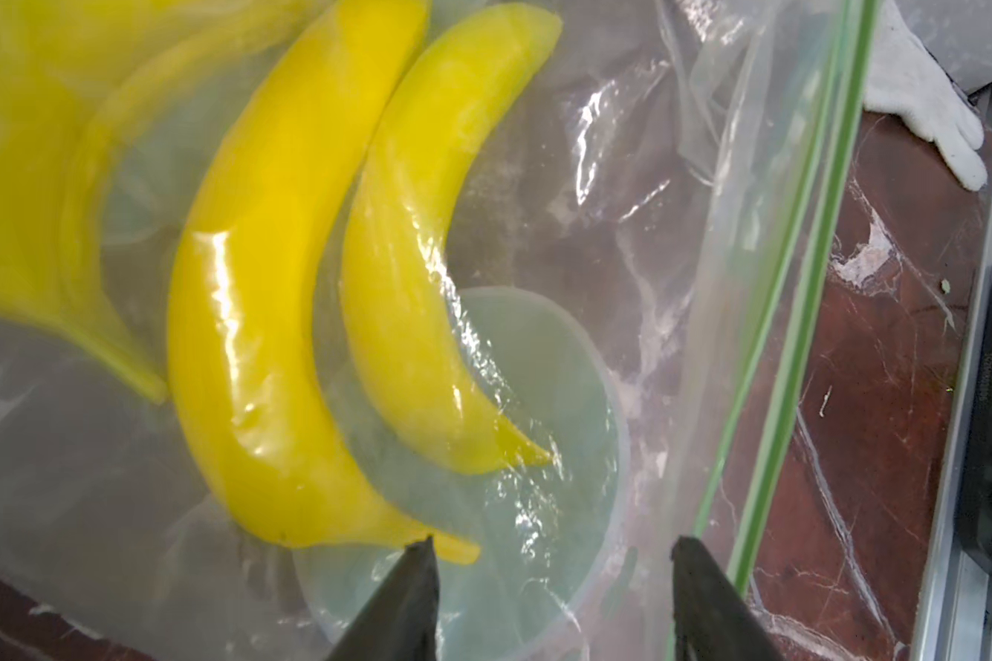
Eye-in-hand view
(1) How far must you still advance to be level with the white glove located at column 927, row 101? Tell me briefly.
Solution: Approx. 307 mm.
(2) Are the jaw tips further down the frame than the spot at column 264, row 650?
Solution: No.
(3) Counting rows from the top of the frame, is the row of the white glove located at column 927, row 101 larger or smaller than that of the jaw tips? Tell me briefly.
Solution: The row number is smaller for the white glove located at column 927, row 101.
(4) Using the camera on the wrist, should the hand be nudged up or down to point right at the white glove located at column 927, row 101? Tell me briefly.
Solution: Up, toward the white glove located at column 927, row 101.
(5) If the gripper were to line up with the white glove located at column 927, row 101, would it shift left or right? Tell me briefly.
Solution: Right, as far as I can tell.
